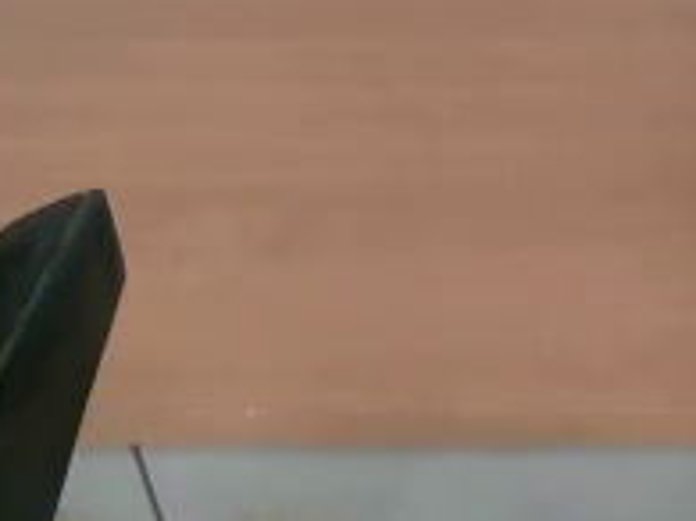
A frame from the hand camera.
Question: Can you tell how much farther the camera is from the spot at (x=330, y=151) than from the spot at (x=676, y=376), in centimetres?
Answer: 11.4 cm

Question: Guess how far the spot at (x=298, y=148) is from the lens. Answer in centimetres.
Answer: 52.3 cm

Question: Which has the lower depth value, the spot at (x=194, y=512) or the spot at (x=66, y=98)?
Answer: the spot at (x=194, y=512)

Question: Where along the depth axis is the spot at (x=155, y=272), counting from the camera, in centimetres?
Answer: 46.7 cm

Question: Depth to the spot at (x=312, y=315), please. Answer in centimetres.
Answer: 44.1 cm

